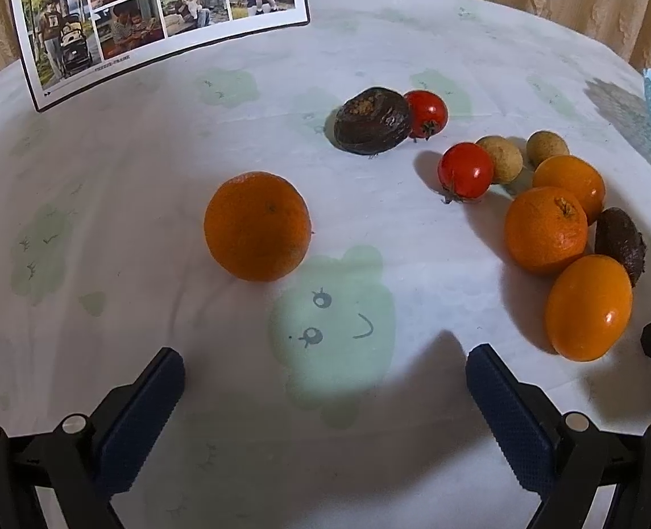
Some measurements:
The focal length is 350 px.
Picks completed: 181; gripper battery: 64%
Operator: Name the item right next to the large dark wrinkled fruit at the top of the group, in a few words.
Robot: A small red tomato
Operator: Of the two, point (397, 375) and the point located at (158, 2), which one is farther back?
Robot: the point located at (158, 2)
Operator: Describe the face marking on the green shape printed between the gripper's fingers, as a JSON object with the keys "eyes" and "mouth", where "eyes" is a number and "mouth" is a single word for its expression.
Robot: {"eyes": 2, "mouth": "smiling"}
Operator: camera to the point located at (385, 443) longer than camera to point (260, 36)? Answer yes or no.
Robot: no
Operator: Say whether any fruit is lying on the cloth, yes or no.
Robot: Yes, there is.
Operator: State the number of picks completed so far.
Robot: 181 picks
